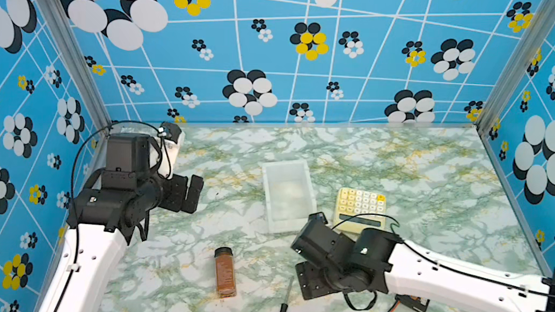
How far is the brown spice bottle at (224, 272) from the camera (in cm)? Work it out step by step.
Opposite edges: (224, 246), (224, 299)
Actual span ≈ 11.7 cm
Span in pixels = 299 - 246 = 53 px
Focal length ≈ 400 px
Distance = focal length · actual span / span in pixels = 400 · 11.7 / 53 = 88.3 cm
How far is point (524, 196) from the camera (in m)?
1.062
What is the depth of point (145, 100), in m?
1.195
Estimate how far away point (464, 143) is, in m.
1.174
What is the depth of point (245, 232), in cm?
98.9
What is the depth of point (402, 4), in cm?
96.8
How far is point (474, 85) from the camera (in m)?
1.142
